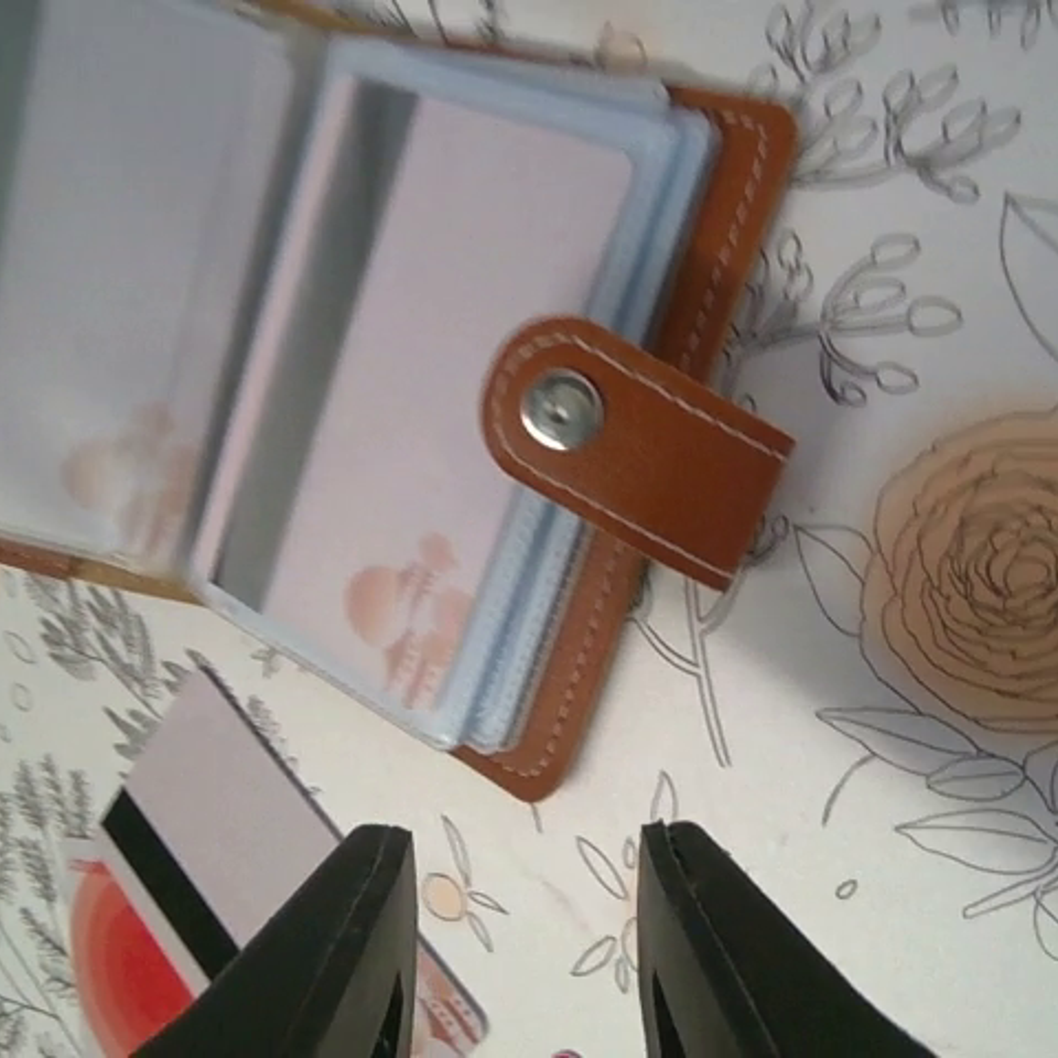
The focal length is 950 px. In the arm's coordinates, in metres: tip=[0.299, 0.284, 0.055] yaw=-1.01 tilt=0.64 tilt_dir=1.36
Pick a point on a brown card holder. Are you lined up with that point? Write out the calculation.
Brown card holder: pixel (668, 483)
Going straight down, the gripper lands at: (695, 770)
Offset right in the picture ≈ 0.004 m
Offset up in the picture ≈ 0.040 m
Picture right, in the arm's axes = (cos(yaw), sin(yaw)) = (cos(-1.01), sin(-1.01)) = (0.532, -0.847)
Picture up, in the arm's axes = (-sin(yaw), cos(yaw)) = (0.847, 0.532)
Move = offset right · picture right + offset up · picture up = 0.004 · (0.532, -0.847) + 0.040 · (0.847, 0.532) = (0.036, 0.018) m
Target = tip + move = (0.299, 0.284) + (0.036, 0.018) = (0.335, 0.302) m
Length of the move = √(0.036² + 0.018²) = 0.040 m
Lined up (within 0.02 m)? 0.040 ≥ 0.02, so no
